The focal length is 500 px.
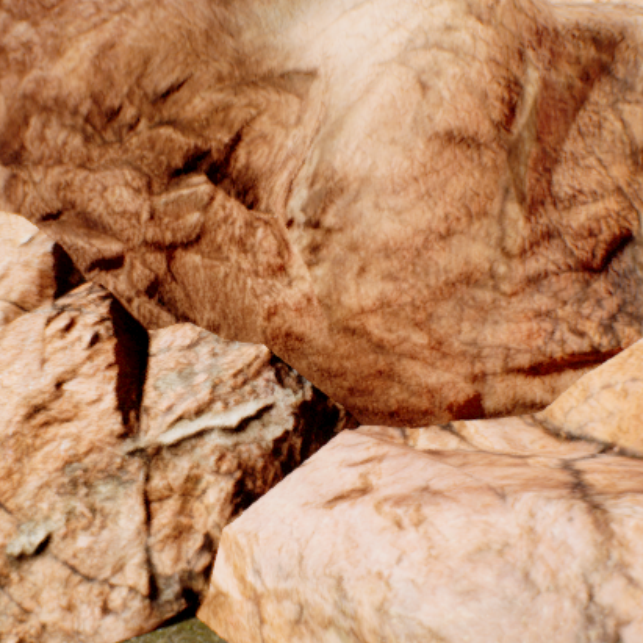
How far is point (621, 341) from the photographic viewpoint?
8073mm

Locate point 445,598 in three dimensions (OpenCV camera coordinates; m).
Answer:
(1.21, 2.76, 4.84)

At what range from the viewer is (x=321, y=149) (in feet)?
25.3

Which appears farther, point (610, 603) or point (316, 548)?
point (316, 548)

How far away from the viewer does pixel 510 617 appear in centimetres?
449

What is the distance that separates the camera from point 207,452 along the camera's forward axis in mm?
7027

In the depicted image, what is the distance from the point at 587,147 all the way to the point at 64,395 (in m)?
8.90

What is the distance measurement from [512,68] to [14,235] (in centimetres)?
840

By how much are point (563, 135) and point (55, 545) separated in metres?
9.63

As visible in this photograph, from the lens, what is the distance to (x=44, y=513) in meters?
6.32

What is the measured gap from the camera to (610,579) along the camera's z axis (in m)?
4.06

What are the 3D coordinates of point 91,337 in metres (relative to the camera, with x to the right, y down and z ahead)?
(-3.74, 0.28, 7.80)

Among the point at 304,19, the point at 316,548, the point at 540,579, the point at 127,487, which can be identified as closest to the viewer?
the point at 540,579

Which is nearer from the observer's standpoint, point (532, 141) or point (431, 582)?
point (431, 582)

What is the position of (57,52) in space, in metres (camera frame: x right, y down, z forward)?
(-4.32, -4.32, 8.22)

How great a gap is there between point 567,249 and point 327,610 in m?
5.89

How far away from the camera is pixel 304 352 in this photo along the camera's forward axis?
8444mm

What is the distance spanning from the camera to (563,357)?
803cm

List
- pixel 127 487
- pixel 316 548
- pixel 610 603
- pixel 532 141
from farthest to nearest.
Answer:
1. pixel 532 141
2. pixel 127 487
3. pixel 316 548
4. pixel 610 603

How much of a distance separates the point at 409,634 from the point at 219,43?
8489 millimetres

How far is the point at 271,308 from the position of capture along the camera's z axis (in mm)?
8170

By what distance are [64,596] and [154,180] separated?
6227 mm
